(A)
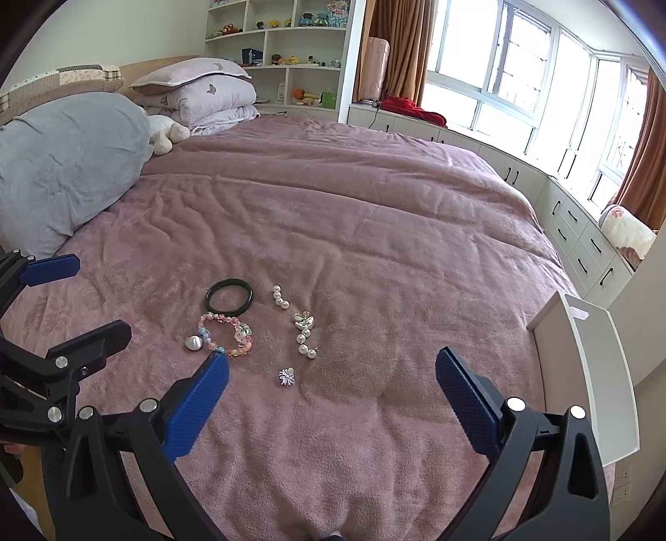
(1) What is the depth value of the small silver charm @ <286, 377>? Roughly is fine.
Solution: roughly 29 centimetres
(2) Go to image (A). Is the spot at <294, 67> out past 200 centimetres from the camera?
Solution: no
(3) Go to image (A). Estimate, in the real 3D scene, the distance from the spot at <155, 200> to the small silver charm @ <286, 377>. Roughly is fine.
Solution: roughly 63 centimetres
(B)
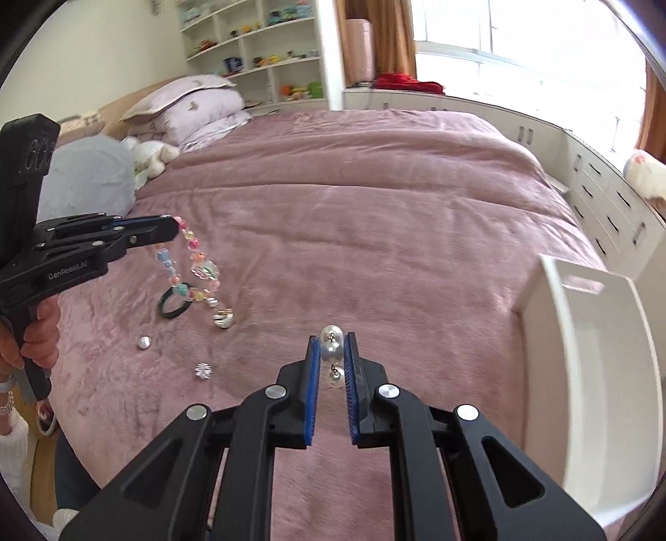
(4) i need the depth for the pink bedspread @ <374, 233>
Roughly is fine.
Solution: roughly 42 centimetres
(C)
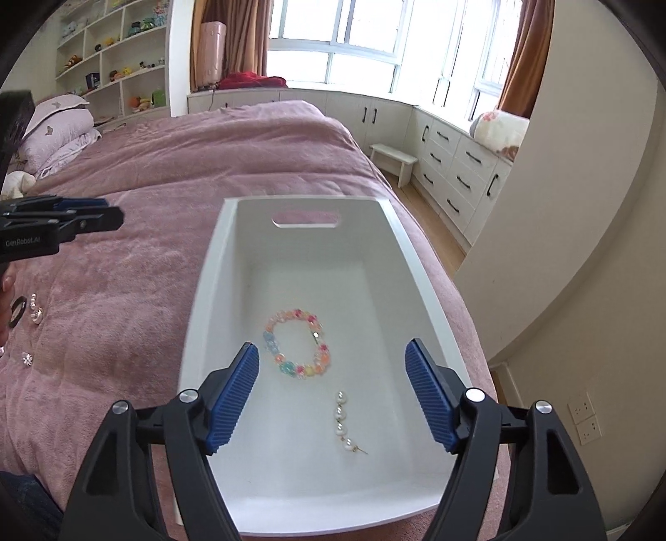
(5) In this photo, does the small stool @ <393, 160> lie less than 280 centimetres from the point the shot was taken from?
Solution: yes
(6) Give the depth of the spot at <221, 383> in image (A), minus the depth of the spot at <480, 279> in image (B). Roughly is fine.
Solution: -22 centimetres
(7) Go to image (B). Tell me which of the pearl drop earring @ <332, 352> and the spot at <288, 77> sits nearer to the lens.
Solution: the pearl drop earring @ <332, 352>
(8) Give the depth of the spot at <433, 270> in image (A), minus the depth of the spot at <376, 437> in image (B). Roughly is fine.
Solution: 38 centimetres
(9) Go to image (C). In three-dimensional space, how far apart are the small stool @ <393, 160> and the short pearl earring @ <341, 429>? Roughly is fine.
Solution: roughly 194 centimetres
